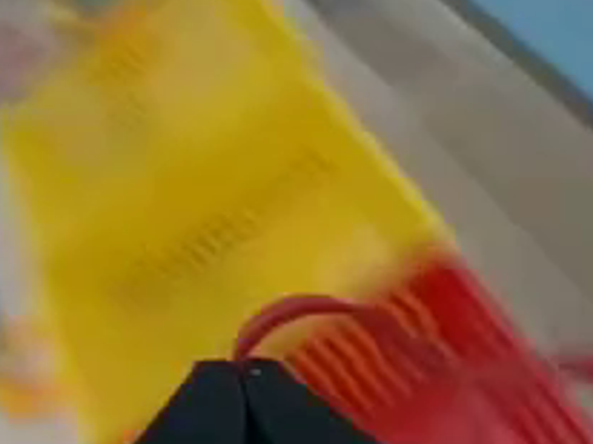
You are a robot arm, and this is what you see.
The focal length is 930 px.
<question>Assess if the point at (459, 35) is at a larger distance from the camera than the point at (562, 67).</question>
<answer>Yes.</answer>
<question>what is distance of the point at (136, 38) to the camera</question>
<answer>0.473 m.</answer>
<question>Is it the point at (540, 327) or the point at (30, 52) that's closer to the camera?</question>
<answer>The point at (540, 327).</answer>
